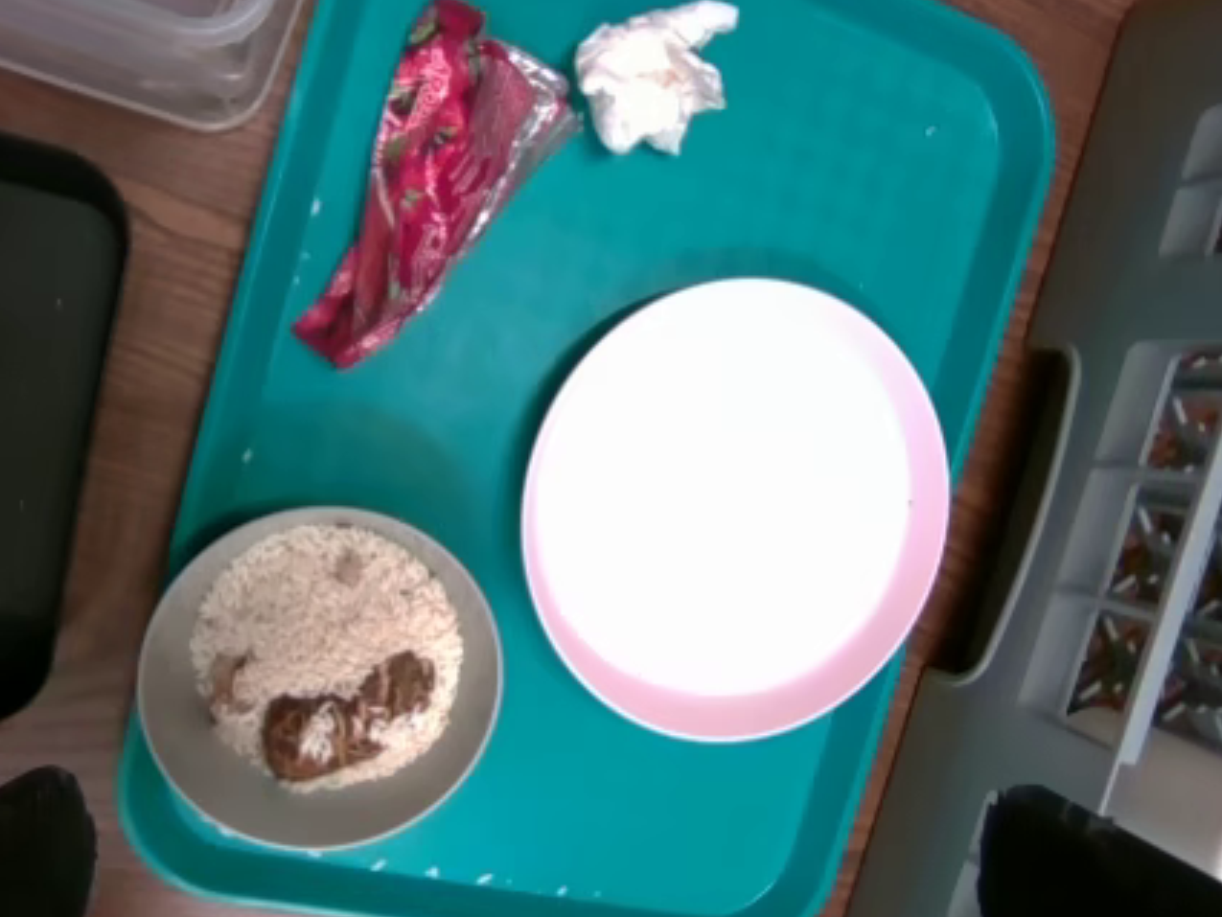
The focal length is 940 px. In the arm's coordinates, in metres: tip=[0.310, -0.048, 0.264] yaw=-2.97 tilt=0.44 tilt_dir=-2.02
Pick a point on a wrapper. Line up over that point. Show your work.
Wrapper: pixel (426, 173)
Where the gripper would land: (355, 511)
Error right in the picture ≈ 0.026 m
Error up in the picture ≈ 0.119 m
Picture right, in the arm's axes = (cos(yaw), sin(yaw)) = (cos(-2.97), sin(-2.97)) = (-0.985, -0.171)
Picture up, in the arm's axes = (-sin(yaw), cos(yaw)) = (0.171, -0.985)
Move = error right × picture right + error up × picture up = 0.026 × (-0.985, -0.171) + 0.119 × (0.171, -0.985) = (-0.005, -0.122) m
New position = tip + move = (0.310, -0.048) + (-0.005, -0.122) = (0.305, -0.170) m
Distance to move = √((-0.005)² + (-0.122)²) = 0.122 m
Lined up before moving (within 0.02 m)? 0.122 ≥ 0.02, so no
